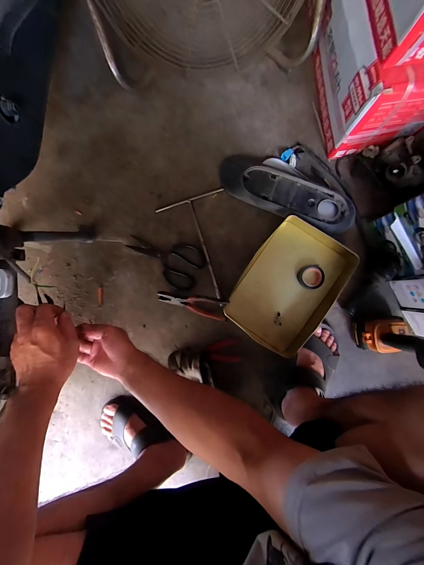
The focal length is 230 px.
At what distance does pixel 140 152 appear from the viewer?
659mm

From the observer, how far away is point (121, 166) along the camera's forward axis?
2.167ft

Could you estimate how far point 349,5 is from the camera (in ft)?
1.553

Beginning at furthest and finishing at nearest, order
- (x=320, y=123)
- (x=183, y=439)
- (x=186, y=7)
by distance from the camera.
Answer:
(x=320, y=123), (x=186, y=7), (x=183, y=439)

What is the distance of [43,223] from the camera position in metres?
0.679

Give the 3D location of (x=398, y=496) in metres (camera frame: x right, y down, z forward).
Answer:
(0.141, 0.163, 0.177)

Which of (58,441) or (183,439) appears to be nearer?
(183,439)

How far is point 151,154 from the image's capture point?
65.6 cm

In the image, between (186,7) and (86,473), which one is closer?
(186,7)

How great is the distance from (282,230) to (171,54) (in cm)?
47.9

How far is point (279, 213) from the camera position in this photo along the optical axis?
1.923 feet

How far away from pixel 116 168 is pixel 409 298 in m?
0.850

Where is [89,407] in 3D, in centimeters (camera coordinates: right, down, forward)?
(-34.1, 35.0, 64.7)

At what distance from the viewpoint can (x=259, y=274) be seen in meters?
0.619

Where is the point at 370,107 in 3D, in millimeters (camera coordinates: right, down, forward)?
(309, -343, 455)

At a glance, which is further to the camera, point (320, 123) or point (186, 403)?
point (320, 123)

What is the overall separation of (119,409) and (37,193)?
2.134ft

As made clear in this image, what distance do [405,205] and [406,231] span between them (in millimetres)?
61

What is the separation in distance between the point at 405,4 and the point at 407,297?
1.816 ft

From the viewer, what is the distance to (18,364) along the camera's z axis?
32.4 centimetres

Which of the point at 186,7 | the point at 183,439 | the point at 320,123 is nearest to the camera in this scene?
the point at 183,439

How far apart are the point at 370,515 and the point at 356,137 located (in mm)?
679

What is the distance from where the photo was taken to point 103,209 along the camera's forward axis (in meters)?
0.660
